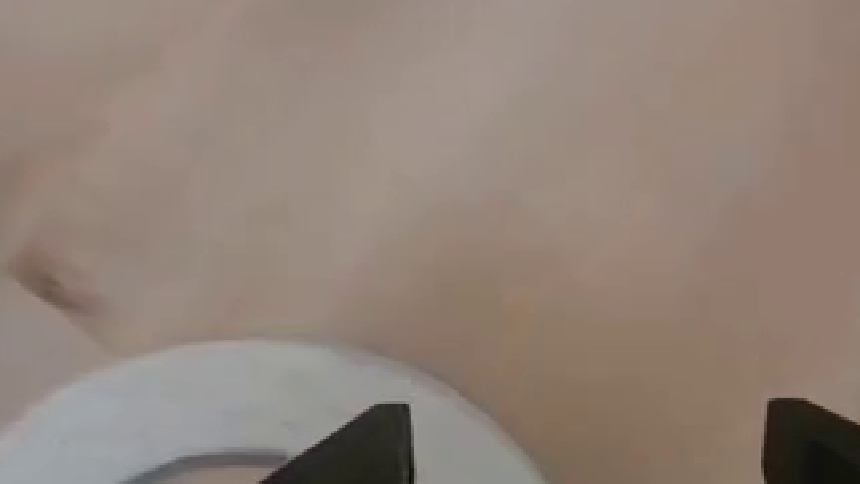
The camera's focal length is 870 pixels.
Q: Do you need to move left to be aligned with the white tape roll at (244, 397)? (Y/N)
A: Y
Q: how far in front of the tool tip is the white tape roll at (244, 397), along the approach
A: Close to 33 millimeters.
